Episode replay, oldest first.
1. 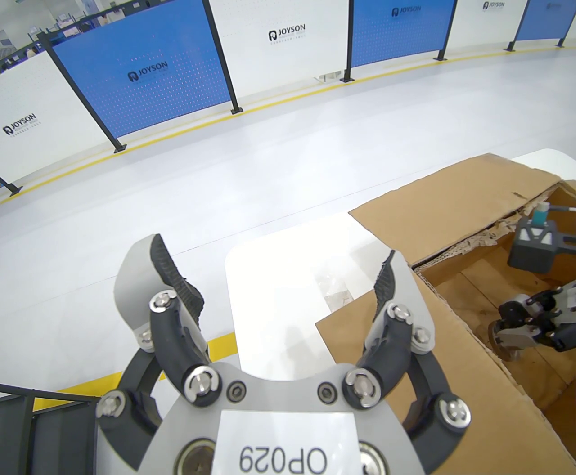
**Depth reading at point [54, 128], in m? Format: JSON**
{"result_m": 2.06}

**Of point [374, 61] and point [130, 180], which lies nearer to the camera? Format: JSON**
{"result": "point [130, 180]"}

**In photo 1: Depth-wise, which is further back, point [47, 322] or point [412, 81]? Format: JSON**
{"result": "point [412, 81]"}

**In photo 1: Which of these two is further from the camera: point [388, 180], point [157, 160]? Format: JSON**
{"result": "point [157, 160]"}

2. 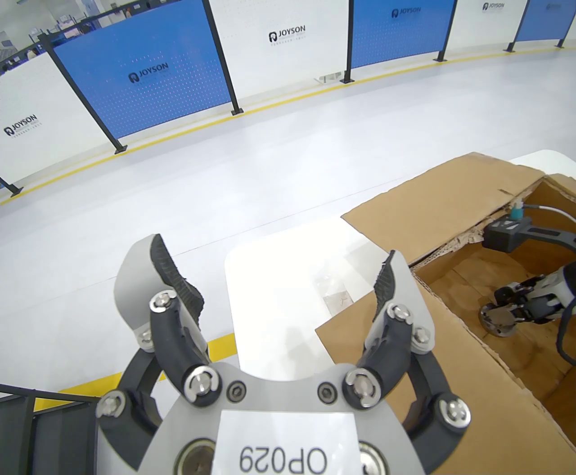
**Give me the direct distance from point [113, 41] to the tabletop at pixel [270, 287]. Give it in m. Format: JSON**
{"result_m": 2.75}

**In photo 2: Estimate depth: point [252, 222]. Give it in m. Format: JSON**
{"result_m": 1.41}

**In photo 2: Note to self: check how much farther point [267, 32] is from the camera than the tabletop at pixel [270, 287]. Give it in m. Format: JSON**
{"result_m": 1.63}

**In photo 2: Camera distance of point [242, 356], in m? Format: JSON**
{"result_m": 0.35}

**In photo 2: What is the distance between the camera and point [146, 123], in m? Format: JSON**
{"result_m": 2.32}

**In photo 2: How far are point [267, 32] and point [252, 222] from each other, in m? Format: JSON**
{"result_m": 2.07}

